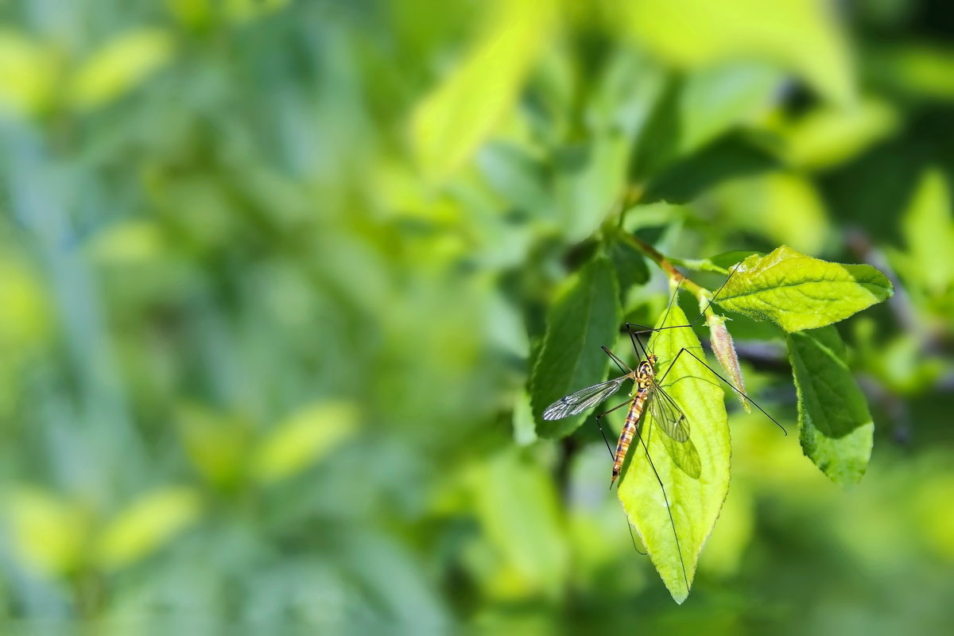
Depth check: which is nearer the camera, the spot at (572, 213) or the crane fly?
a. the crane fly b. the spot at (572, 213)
a
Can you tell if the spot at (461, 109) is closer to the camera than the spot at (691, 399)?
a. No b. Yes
a
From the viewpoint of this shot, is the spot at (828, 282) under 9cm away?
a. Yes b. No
b
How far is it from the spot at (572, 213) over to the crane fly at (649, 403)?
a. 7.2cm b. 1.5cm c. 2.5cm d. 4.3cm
a
